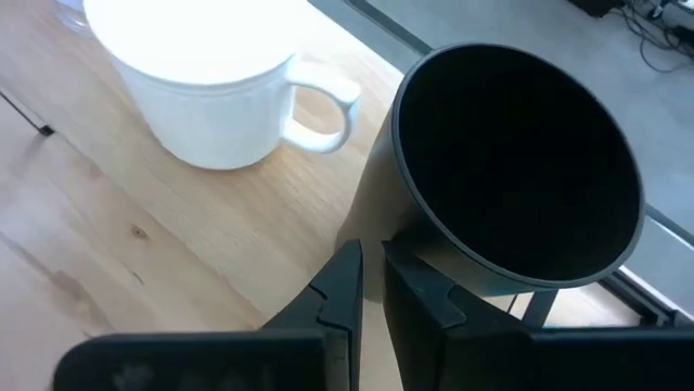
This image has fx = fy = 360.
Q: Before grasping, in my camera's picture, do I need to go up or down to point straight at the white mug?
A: up
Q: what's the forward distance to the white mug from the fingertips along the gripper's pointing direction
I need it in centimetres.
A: about 4.3 centimeters
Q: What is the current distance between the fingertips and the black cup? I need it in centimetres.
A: about 7.3 centimeters
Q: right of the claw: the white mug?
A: nope
